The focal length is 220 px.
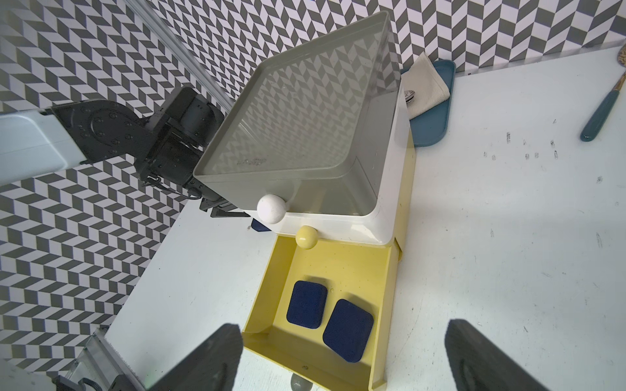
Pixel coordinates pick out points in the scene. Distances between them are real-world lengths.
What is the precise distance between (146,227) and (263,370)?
0.548 m

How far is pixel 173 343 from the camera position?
0.426m

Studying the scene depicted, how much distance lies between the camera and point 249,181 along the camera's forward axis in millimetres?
215

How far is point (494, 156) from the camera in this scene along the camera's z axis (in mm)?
333

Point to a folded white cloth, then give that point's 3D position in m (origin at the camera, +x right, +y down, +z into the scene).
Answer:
(424, 81), at (0.190, -0.228, 0.433)

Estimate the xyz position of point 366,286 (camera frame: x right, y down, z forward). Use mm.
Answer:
(55, 110, 317)

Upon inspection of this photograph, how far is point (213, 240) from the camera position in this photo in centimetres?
52.0

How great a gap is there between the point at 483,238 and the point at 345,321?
0.683ft

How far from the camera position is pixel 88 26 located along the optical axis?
1.649 feet

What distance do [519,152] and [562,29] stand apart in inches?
8.61

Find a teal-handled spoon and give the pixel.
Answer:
[602, 115]

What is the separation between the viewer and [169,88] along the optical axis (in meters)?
0.645

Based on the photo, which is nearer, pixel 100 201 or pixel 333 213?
pixel 333 213

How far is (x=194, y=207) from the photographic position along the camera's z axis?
0.637 meters

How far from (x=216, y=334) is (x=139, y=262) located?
2.417ft

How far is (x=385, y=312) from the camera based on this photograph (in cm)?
25.4

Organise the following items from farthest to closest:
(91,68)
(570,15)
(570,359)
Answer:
(91,68) > (570,15) > (570,359)

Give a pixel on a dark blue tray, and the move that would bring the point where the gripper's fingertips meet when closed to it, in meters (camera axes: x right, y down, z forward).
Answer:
[436, 115], offset (0.200, -0.207, 0.314)

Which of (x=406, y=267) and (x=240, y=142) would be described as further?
(x=406, y=267)

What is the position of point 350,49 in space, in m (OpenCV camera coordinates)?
(0.023, -0.150, 0.227)
